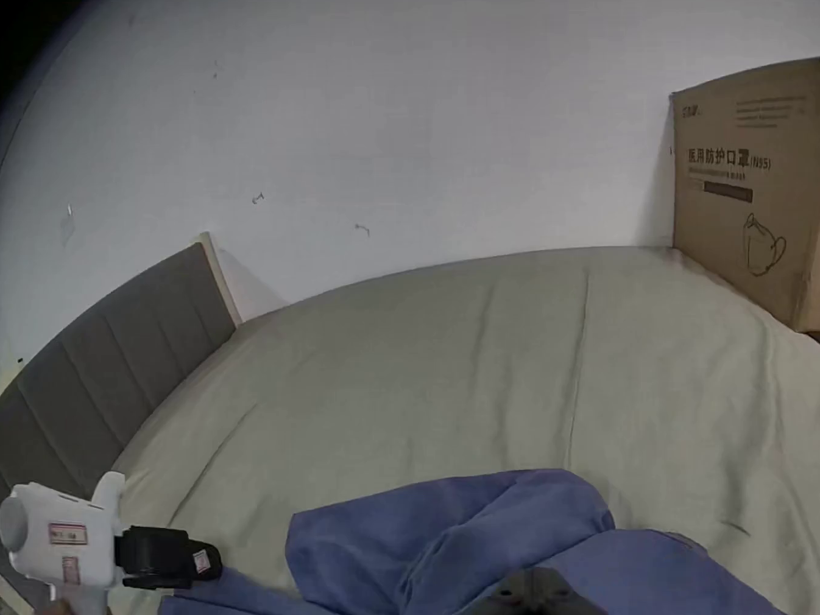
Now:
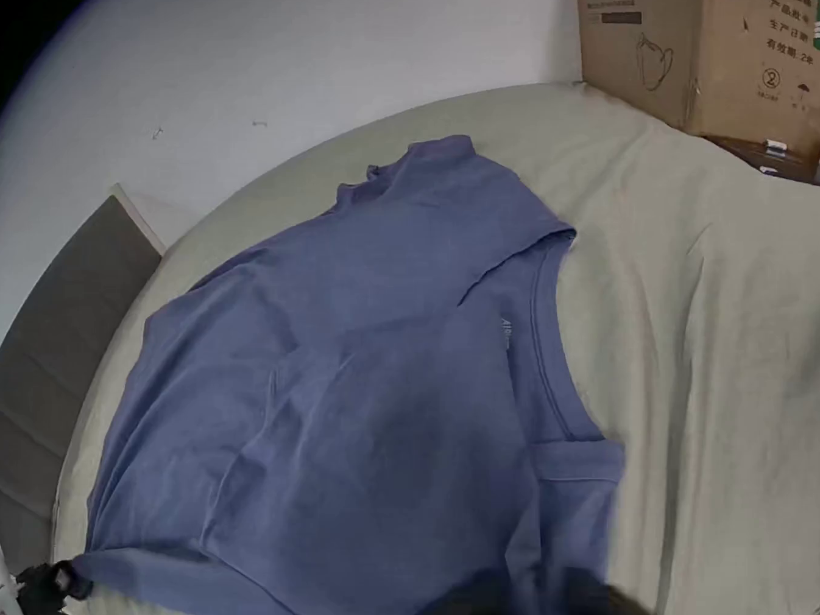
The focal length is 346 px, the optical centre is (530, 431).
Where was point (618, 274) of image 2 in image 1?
[802, 542]
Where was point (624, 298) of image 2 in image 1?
[810, 570]
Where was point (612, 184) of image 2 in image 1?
[768, 418]
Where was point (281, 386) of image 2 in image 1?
out of view
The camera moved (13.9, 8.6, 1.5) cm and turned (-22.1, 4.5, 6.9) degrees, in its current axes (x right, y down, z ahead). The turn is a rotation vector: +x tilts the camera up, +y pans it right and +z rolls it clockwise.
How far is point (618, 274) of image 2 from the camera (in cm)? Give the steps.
Same point in image 1: (802, 542)
Lens distortion: too large to triangulate
Depth ≈ 22.4 cm
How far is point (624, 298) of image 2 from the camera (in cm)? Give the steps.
Same point in image 1: (810, 570)
Lens distortion: too large to triangulate
Depth ≈ 21.2 cm
